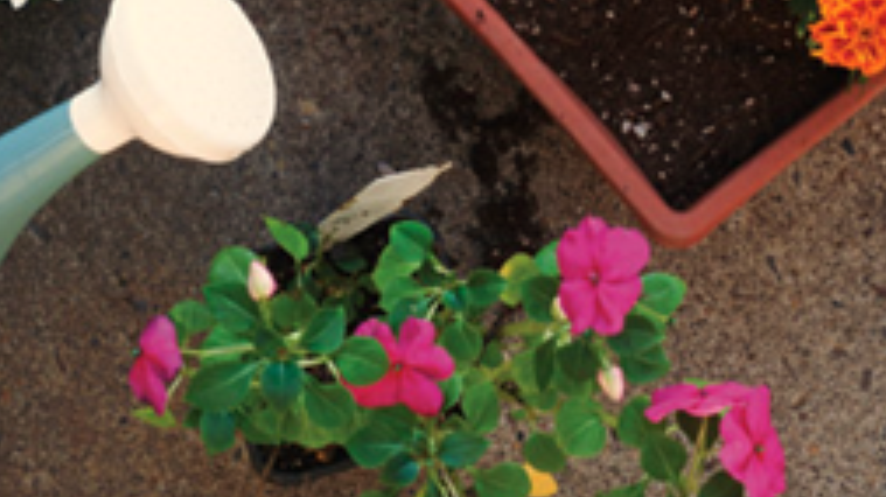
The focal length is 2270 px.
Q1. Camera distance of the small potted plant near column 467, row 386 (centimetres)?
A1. 94.1 centimetres

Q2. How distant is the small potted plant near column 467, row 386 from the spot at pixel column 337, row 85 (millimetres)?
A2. 271 millimetres

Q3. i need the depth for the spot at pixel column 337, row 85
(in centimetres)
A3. 117.1 centimetres

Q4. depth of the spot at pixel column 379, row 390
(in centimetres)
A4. 86.9 centimetres

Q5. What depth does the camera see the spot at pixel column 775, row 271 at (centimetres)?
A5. 117.8 centimetres

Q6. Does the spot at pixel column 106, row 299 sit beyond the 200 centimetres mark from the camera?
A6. No

